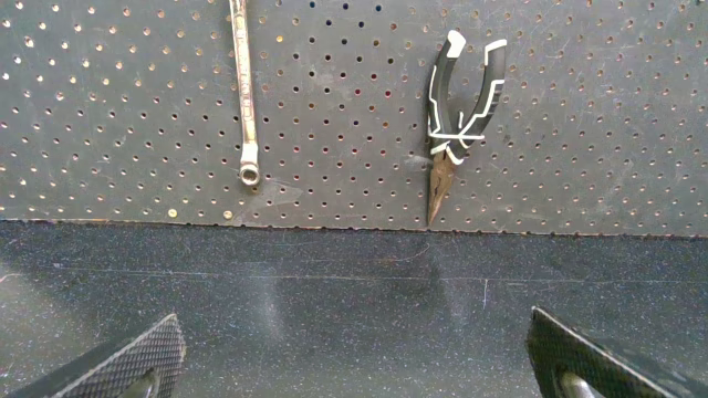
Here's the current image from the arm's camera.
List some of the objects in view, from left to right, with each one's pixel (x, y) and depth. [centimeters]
grey metal pegboard: [128, 110]; 30.1 cm
metal wrench: [249, 173]; 32.0 cm
black needle-nose pliers: [450, 143]; 29.2 cm

